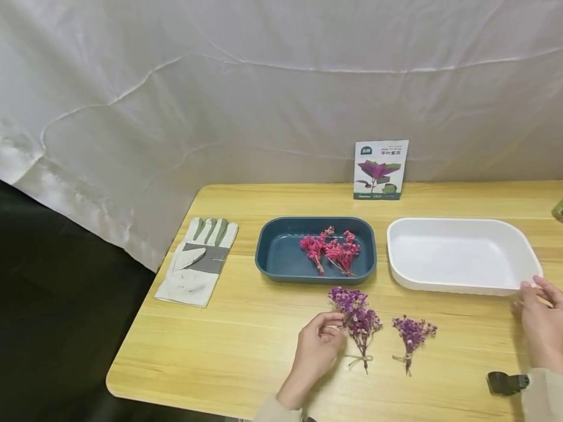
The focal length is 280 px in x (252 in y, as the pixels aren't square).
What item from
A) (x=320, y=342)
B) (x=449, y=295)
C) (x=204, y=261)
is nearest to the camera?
(x=320, y=342)

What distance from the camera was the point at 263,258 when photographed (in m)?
0.659

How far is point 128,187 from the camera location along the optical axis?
23.25 inches

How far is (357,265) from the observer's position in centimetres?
61.3

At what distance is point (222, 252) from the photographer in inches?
27.34

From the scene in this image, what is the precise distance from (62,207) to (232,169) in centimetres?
46.4

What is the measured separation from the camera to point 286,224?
0.711 m

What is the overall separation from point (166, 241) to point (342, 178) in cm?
51.7

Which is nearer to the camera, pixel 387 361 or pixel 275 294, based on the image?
pixel 387 361

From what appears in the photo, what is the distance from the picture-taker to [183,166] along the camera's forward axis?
750 millimetres

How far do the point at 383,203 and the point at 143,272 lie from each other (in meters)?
0.614

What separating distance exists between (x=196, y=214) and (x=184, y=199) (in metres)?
0.059

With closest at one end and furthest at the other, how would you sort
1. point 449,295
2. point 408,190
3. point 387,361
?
point 387,361, point 449,295, point 408,190

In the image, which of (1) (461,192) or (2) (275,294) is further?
(1) (461,192)

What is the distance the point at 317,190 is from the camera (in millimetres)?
807

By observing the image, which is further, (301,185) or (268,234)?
(301,185)

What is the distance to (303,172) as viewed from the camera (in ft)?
2.640

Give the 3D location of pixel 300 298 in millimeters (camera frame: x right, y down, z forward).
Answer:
(41, 207, 596)

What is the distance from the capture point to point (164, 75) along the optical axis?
574 mm

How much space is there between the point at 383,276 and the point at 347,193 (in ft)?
0.944

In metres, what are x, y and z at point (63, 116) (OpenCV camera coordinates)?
(-0.352, -0.168, 0.451)

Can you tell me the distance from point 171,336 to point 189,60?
0.607m

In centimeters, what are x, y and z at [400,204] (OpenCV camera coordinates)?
(31.2, -1.8, 73.0)
